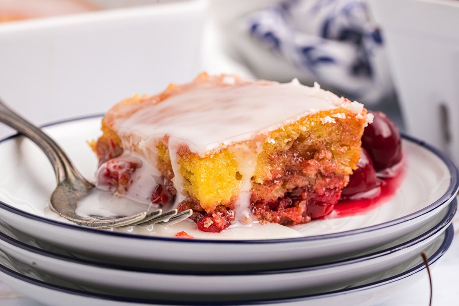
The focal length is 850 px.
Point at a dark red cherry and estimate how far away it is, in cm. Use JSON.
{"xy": [382, 142], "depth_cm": 32.8}
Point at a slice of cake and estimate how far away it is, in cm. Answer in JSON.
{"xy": [234, 149], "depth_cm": 27.3}
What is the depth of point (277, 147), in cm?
28.2
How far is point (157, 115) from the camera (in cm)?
29.8
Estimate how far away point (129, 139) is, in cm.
29.8
